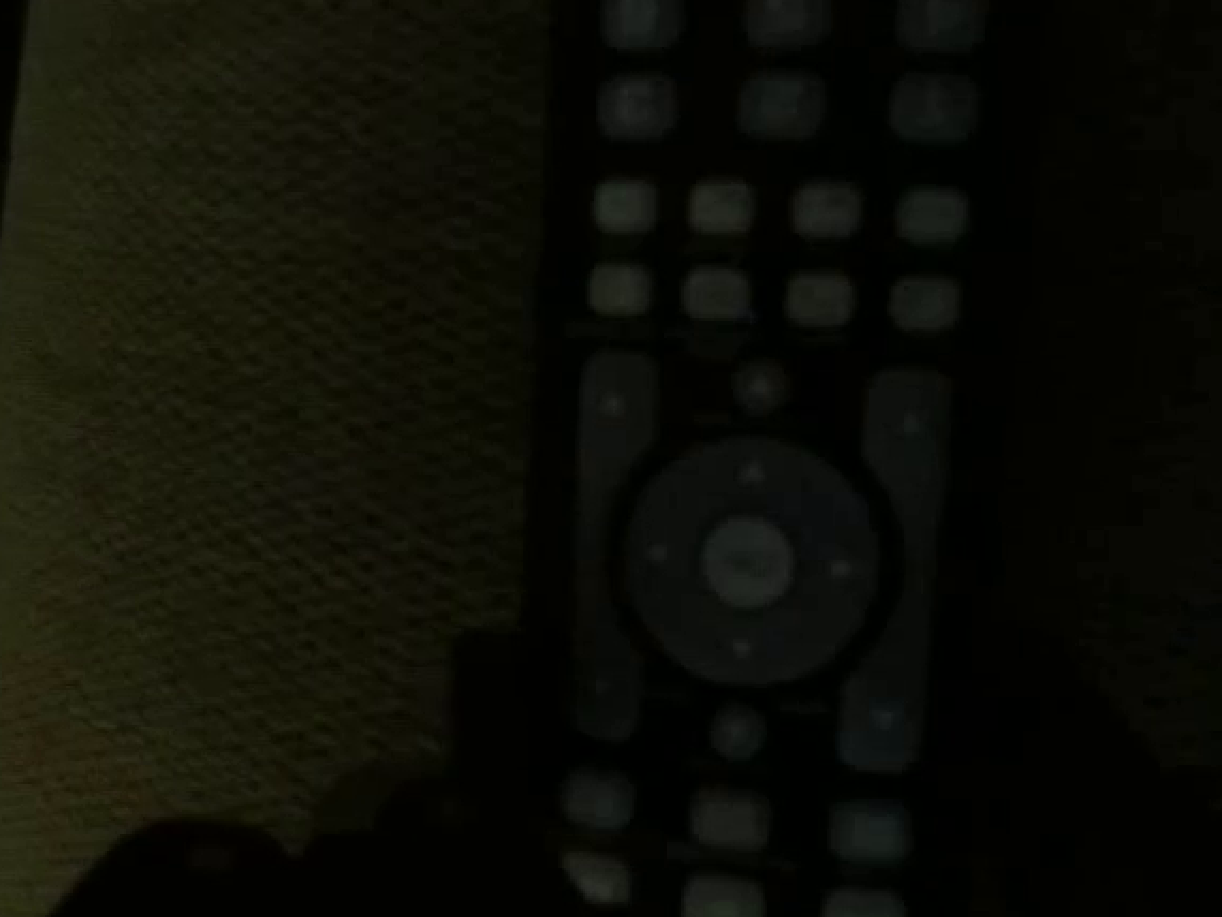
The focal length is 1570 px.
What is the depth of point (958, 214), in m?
0.143
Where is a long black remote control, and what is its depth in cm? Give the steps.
Location: (787, 24)
Opposite edges: (540, 383), (978, 407)
Size in pixels = sqrt((978 - 540)^2 + (407 - 383)^2) = 439 px
Physical size ≈ 4.1 cm
Depth = focal length * physical size / size in pixels = 1570 * 4.1 / 439 = 14.7 cm
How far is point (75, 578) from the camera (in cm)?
22.7
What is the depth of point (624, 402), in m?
0.150
